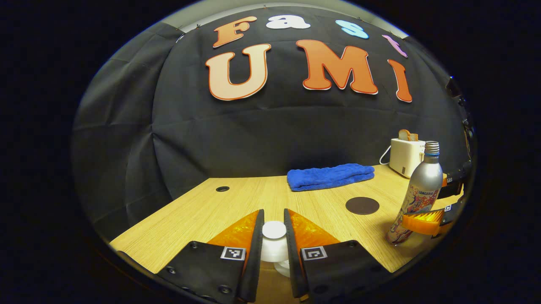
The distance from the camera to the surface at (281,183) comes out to 0.53 meters.
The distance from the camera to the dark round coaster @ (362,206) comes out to 0.27 meters.
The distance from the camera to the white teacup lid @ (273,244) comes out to 0.09 meters.
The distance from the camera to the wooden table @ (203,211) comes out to 0.32 meters.
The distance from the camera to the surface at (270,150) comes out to 0.59 meters.
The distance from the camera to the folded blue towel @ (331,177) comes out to 0.45 meters.
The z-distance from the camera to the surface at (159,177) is 0.52 meters.
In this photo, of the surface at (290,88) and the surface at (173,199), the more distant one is the surface at (173,199).
